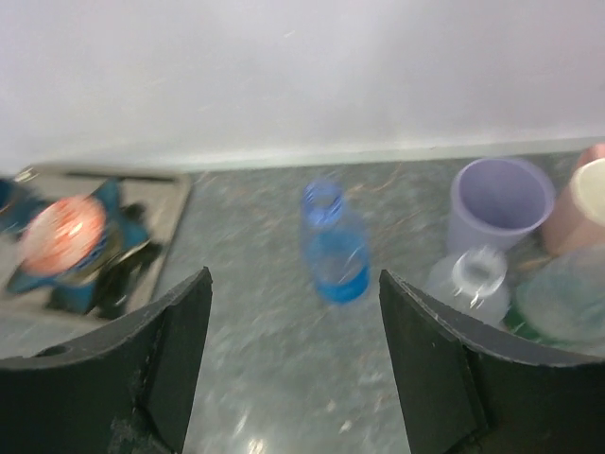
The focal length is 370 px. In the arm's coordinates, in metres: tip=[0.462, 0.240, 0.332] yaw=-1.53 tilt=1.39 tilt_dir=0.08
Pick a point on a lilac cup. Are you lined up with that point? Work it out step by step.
Lilac cup: at (503, 198)
Spot straight below the gripper: (347, 382)
Offset right in the picture ~ 0.185 m
Offset up in the picture ~ 0.168 m
Picture right, in the arm's axes = (cos(yaw), sin(yaw)) = (cos(-1.53), sin(-1.53)) = (0.041, -0.999)
Picture up, in the arm's axes = (-sin(yaw), cos(yaw)) = (0.999, 0.041)
Move = offset right * picture right + offset up * picture up = 0.185 * (0.041, -0.999) + 0.168 * (0.999, 0.041) = (0.175, -0.178) m
Target = tip + move = (0.462, 0.240) + (0.175, -0.178) = (0.637, 0.062) m
Distance to move = sqrt(0.175**2 + (-0.178)**2) = 0.250 m
Lined up (within 0.02 m)? 0.250 >= 0.02, so no
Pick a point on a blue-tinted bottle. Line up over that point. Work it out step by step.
Blue-tinted bottle: at (333, 231)
Spot straight below the gripper: (347, 382)
Offset right in the picture ~ 0.006 m (measured in the arm's xy plane; from this camera angle, the point appears left of the landing spot)
Offset up in the picture ~ 0.097 m
Picture right, in the arm's axes = (cos(yaw), sin(yaw)) = (cos(-1.53), sin(-1.53)) = (0.041, -0.999)
Picture up, in the arm's axes = (-sin(yaw), cos(yaw)) = (0.999, 0.041)
Move = offset right * picture right + offset up * picture up = 0.006 * (0.041, -0.999) + 0.097 * (0.999, 0.041) = (0.097, -0.002) m
Target = tip + move = (0.462, 0.240) + (0.097, -0.002) = (0.559, 0.238) m
Distance to move = sqrt(0.097**2 + (-0.002)**2) = 0.097 m
Lined up already (within 0.02 m)? 0.097 >= 0.02, so no
